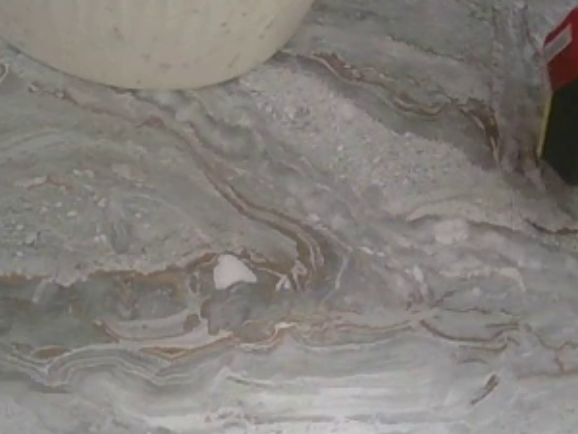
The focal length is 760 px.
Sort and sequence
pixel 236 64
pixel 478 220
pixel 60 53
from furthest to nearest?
pixel 478 220
pixel 236 64
pixel 60 53

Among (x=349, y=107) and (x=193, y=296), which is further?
(x=349, y=107)

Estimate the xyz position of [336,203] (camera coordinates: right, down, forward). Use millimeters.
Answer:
(26, -7, 417)

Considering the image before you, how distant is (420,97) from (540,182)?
0.300ft

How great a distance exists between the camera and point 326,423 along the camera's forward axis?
362 millimetres

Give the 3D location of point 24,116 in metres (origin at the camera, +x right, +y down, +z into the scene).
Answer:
(-0.131, -0.049, 0.383)

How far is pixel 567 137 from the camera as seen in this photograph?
15.08 inches

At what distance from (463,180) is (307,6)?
13.6cm

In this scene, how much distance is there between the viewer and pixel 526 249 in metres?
0.442

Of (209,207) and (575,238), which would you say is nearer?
(209,207)

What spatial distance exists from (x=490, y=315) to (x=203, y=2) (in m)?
0.224

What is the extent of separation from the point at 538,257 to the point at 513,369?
7.5cm

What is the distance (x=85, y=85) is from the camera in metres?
0.402

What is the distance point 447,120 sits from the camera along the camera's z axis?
466 millimetres

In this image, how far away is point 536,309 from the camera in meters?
0.427

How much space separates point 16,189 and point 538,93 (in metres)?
0.332

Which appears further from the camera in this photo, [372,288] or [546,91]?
[546,91]

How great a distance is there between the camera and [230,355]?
36.3cm

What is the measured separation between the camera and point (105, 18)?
1.153ft

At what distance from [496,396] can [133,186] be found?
21.9cm

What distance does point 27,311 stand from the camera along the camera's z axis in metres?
0.344

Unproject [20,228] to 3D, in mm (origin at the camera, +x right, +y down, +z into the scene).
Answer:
(-126, 6, 359)

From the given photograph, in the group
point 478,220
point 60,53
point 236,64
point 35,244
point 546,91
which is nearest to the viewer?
point 35,244
